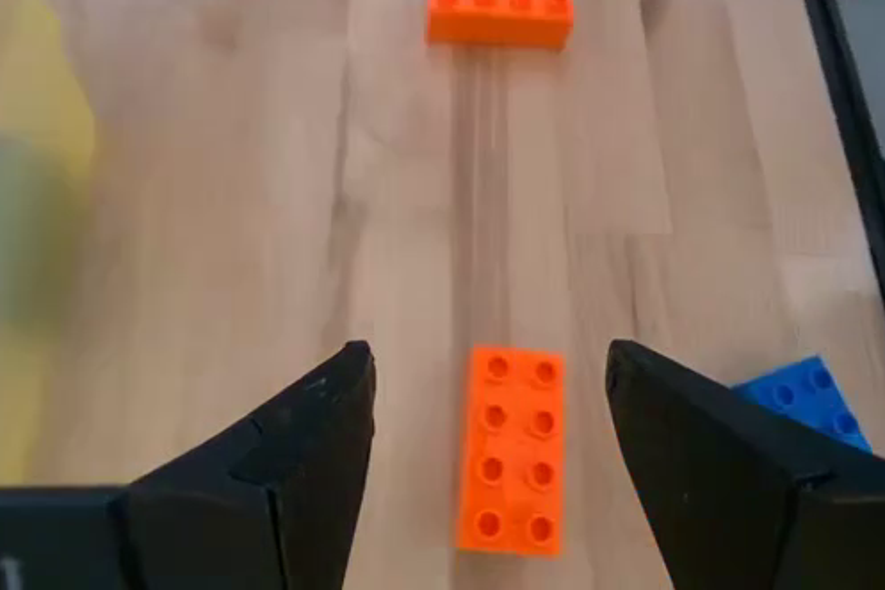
Q: up or down, end-effector frame, gripper line to the studded orange block at column 511, row 448, how far
Report lengths in inches. Round it. Answer in JSON. Positive means up.
A: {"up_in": -2}
Q: how far is the studded orange block at column 511, row 448 in front of gripper along the direction its pointing
Report lengths in inches. Round it. Answer in JSON.
A: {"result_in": 2}
Q: Relative to the hand, does the studded orange block at column 511, row 448 fall on the left or right? Answer in JSON.
A: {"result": "right"}
